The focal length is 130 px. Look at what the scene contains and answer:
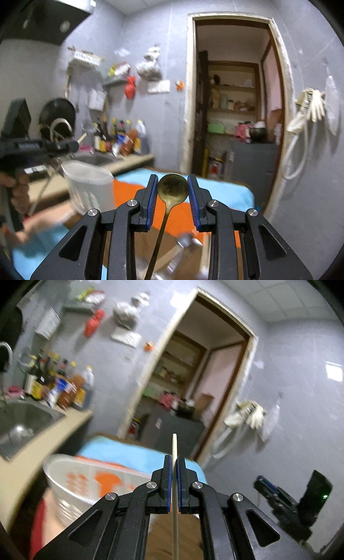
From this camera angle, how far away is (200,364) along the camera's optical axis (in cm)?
206.7

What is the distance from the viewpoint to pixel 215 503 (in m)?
0.062

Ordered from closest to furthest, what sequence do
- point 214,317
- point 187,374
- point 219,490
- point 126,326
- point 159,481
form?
1. point 159,481
2. point 126,326
3. point 219,490
4. point 214,317
5. point 187,374

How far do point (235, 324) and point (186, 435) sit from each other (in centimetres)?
127.8

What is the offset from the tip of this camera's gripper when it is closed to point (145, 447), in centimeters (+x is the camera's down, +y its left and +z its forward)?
(6.1, 11.7, 43.4)

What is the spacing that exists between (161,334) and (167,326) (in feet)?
0.245

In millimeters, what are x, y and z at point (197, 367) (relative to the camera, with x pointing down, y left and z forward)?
(-993, -422, 2085)

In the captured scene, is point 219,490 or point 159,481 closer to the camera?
point 159,481

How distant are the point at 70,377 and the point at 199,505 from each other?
886 millimetres

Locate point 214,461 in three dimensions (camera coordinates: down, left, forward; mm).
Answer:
(321, -370, 1118)

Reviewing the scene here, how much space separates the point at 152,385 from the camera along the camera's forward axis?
6.831 ft

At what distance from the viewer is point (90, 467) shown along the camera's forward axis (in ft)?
0.551

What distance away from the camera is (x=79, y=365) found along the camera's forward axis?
0.605 m

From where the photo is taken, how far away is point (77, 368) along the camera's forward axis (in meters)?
0.605

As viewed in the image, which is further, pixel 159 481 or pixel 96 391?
pixel 96 391

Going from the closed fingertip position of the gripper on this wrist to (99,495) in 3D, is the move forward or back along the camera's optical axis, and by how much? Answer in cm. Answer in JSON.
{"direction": "forward", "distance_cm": 5.3}

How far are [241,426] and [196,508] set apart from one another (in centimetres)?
98.1

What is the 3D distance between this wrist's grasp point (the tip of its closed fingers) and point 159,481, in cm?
4.6

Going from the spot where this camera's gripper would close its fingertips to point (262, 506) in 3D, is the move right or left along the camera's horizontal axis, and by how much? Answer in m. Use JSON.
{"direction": "right", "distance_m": 0.572}

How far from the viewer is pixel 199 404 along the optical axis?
1.633 metres

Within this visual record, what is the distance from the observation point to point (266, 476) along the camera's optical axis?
25.65 inches

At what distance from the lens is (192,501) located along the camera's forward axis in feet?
0.228

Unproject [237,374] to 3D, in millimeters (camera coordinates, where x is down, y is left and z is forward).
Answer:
(-454, -580, 1020)

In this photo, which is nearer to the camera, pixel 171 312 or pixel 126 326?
pixel 126 326

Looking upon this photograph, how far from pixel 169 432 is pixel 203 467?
0.481 m

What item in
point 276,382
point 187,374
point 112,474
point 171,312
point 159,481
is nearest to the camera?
point 159,481

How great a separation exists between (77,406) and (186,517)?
73.5 centimetres
